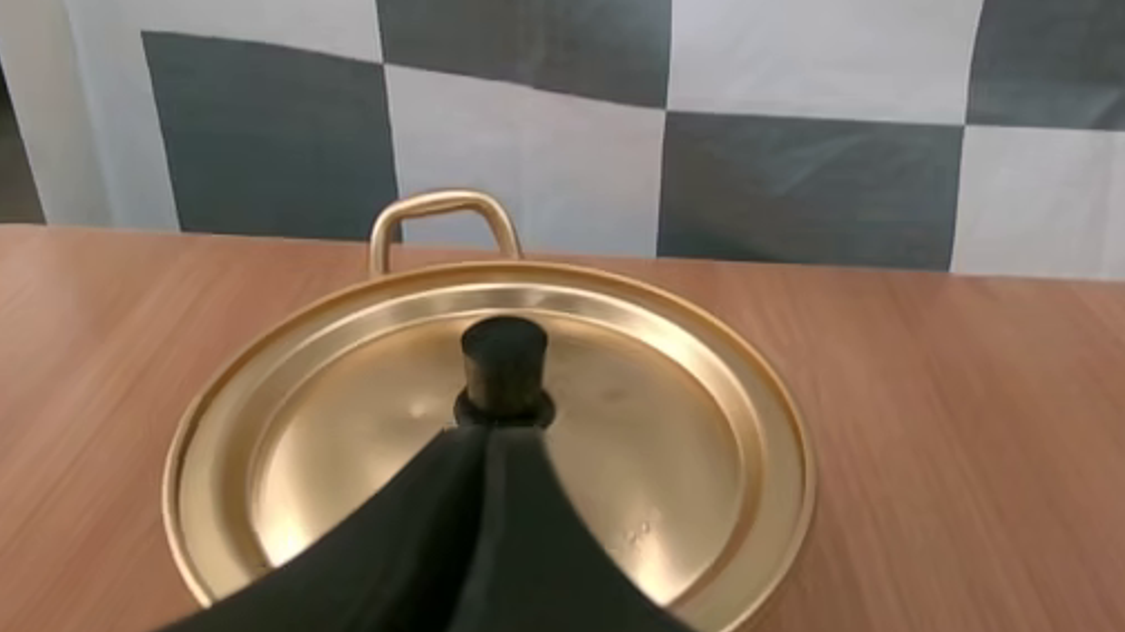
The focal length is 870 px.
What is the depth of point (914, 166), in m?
0.450
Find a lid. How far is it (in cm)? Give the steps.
Location: (335, 456)
Edges: (207, 388), (803, 432)
Span in pixels = sqrt((803 - 207)**2 + (432 - 388)**2) = 598 px
Actual span ~ 16.9 cm
Distance from the camera = focal length * actual span / span in pixels = 870 * 16.9 / 598 = 24.6 cm
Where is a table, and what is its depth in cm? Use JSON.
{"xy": [1039, 470], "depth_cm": 33.0}
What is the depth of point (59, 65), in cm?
50.8
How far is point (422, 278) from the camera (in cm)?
29.7
